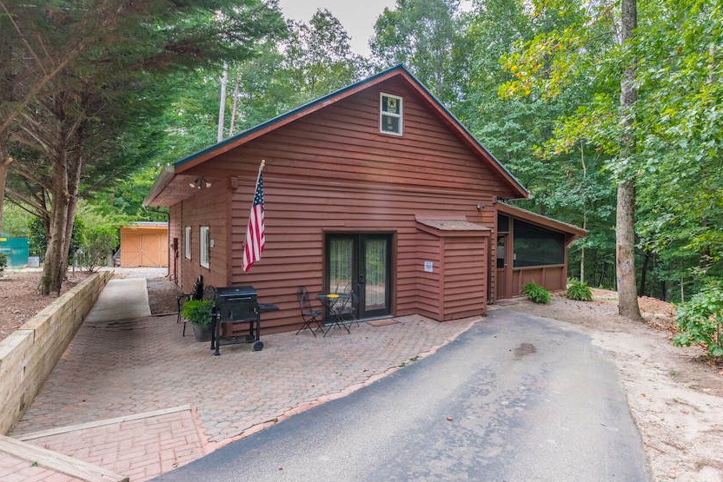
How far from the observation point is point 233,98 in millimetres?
24736

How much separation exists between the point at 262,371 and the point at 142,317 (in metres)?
5.18

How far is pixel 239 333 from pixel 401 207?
14.8 feet

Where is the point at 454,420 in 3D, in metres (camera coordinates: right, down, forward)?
(1.03, 1.96, 4.34)

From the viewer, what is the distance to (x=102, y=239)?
21055mm

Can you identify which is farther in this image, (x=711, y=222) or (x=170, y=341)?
(x=711, y=222)

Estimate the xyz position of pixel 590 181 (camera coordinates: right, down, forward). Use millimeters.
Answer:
(10629, -2745, 17450)

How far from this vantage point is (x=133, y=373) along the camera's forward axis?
5798 millimetres

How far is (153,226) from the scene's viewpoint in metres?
24.6

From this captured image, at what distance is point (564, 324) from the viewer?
9.22 meters

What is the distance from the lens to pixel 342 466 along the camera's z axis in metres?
3.45

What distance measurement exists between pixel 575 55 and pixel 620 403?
32.3 feet

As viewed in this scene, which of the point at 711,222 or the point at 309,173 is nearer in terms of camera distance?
the point at 309,173

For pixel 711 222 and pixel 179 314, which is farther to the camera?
pixel 711 222

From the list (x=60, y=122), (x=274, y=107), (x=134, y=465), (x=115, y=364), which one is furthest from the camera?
(x=274, y=107)

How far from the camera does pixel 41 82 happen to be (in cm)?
486

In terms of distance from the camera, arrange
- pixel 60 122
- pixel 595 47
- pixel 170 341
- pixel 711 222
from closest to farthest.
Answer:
pixel 170 341
pixel 60 122
pixel 595 47
pixel 711 222

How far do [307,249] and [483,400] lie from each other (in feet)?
15.0

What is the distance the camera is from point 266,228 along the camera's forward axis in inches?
303

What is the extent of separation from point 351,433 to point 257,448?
35.2 inches

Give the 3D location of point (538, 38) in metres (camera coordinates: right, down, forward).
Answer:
(4.91, -5.61, 10.37)

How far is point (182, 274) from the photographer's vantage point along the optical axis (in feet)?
45.0

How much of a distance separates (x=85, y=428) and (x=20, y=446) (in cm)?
61
